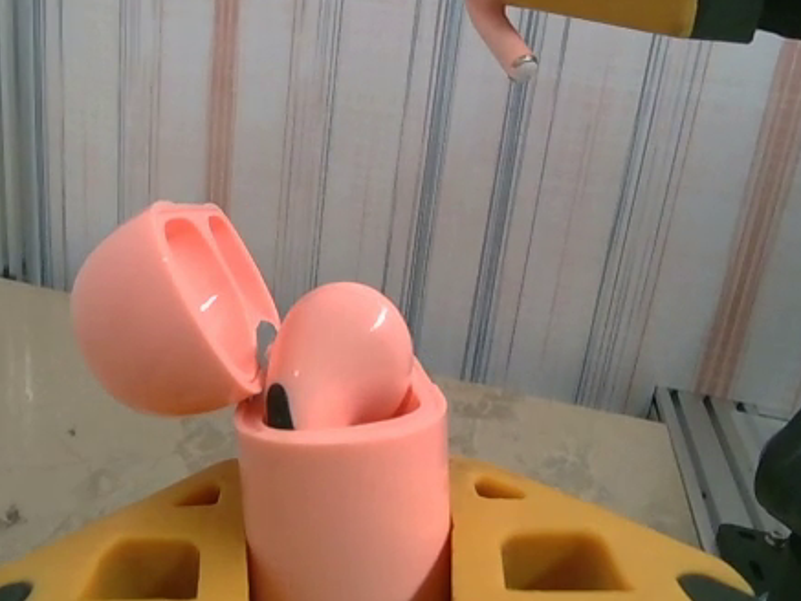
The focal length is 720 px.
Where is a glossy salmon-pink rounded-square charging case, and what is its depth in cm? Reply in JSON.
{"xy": [345, 493], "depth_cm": 6.3}
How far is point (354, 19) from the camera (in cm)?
68.9
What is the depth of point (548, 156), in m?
0.67
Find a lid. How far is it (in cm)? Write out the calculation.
Position in the image: (171, 297)
Edges: (126, 222), (218, 407)
Size in pixels = √((218 - 126)² + (407 - 222)²) = 207 px
Real size ≈ 2.2 cm
Distance = focal length × real size / size in pixels = 720 × 2.2 / 207 = 7.7 cm
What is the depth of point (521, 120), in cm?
67.1
